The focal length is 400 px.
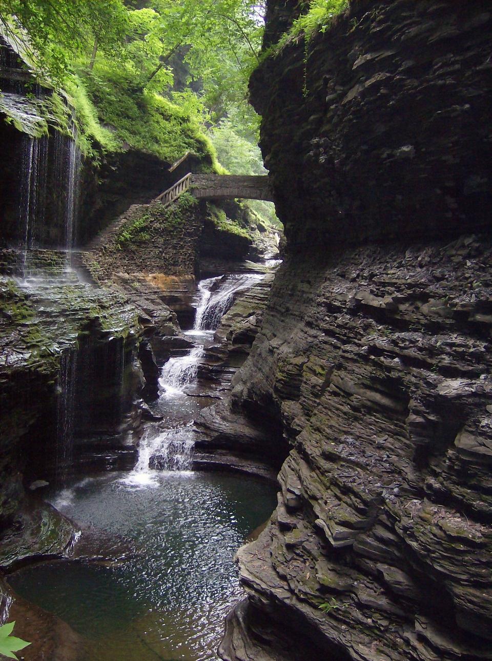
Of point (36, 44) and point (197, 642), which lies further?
point (36, 44)

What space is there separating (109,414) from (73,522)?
3.15m

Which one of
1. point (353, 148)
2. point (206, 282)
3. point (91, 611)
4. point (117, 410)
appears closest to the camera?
point (91, 611)

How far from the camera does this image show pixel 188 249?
2236cm

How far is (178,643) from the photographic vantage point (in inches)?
225

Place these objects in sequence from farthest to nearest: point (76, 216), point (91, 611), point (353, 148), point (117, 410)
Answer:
1. point (76, 216)
2. point (117, 410)
3. point (353, 148)
4. point (91, 611)

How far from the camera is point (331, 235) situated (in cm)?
968

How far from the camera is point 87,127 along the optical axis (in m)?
18.9

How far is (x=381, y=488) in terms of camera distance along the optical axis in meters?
5.17

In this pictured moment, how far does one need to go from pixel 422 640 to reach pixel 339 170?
7645 mm

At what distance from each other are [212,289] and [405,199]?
1672 centimetres

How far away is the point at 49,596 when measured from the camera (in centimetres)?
647

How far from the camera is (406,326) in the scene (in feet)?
20.4

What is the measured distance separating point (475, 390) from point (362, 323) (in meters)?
2.76

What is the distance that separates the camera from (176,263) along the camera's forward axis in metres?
21.8

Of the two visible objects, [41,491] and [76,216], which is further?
[76,216]

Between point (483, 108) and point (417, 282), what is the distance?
2.45m

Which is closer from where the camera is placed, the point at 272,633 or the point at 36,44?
the point at 272,633

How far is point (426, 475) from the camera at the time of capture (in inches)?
191

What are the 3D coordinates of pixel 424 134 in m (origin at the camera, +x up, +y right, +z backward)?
(3.04, 2.78, -6.20)

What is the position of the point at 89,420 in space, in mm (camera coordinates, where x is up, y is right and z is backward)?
(-2354, -4122, -10500)

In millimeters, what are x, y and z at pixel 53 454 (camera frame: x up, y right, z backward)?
(-2980, -4614, -9562)

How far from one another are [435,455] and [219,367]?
10819mm
